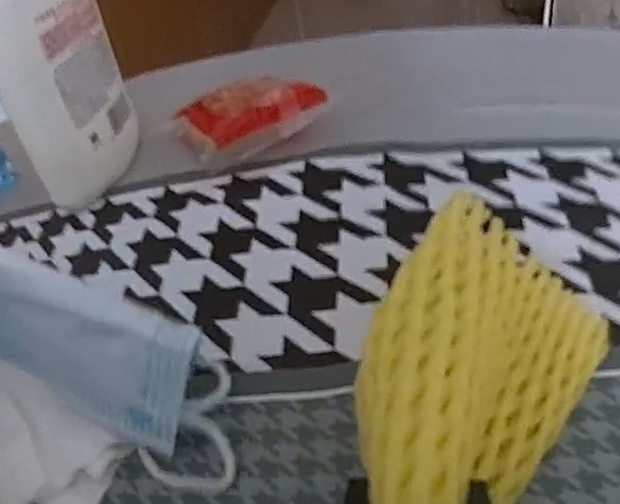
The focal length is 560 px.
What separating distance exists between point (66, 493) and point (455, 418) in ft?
0.418

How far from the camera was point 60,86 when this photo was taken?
9.47 inches

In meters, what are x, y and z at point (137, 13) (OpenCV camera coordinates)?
(-0.509, -0.689, 1.439)

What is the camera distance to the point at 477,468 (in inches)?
4.30

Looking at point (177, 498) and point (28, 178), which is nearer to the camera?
point (177, 498)

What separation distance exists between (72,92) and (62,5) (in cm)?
4.4

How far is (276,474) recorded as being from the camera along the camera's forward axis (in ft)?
0.490

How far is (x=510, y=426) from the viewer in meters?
0.119

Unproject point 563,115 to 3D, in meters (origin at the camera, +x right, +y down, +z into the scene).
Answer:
(0.126, -0.075, 0.261)

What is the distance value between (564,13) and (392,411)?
1919 mm

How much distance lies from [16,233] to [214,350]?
16.9 centimetres

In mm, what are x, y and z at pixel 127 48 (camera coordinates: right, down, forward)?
(-508, -561, 1394)

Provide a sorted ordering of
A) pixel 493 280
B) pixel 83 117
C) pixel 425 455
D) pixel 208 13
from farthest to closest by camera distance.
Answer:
pixel 208 13, pixel 83 117, pixel 493 280, pixel 425 455

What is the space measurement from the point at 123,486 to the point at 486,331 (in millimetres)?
118

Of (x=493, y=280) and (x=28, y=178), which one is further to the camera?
(x=28, y=178)

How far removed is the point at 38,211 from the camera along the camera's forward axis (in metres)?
0.293

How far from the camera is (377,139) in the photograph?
26.7cm

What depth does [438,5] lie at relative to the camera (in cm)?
262.8

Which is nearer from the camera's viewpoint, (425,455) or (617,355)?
(425,455)

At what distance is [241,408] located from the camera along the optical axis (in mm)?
169

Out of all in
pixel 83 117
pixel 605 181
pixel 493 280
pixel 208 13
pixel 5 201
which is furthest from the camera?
pixel 208 13

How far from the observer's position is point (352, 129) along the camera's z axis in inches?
10.92

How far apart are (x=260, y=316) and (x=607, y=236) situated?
135 millimetres
